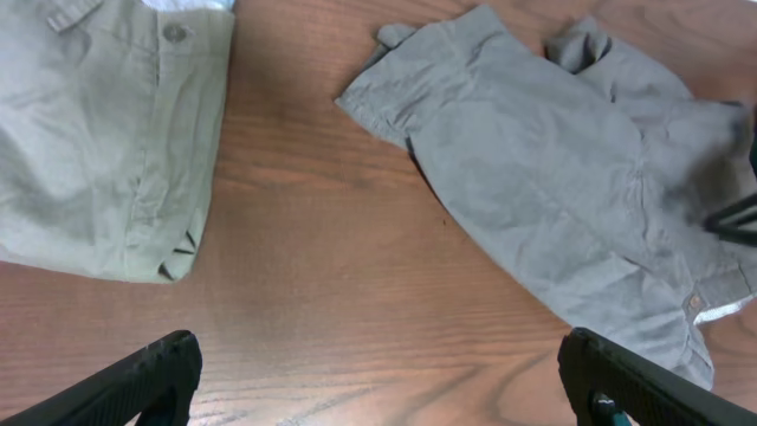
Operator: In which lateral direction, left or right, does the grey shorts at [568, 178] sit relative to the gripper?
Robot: right
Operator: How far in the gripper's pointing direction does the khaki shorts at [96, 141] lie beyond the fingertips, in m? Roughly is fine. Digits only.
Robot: 0.20
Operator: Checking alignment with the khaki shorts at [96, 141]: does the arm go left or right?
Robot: left
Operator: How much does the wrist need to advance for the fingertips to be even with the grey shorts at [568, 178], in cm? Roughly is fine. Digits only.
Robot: 35
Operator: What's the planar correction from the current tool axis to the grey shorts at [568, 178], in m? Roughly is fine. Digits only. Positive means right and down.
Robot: 0.22, 0.09
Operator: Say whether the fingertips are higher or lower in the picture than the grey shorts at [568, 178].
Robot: lower
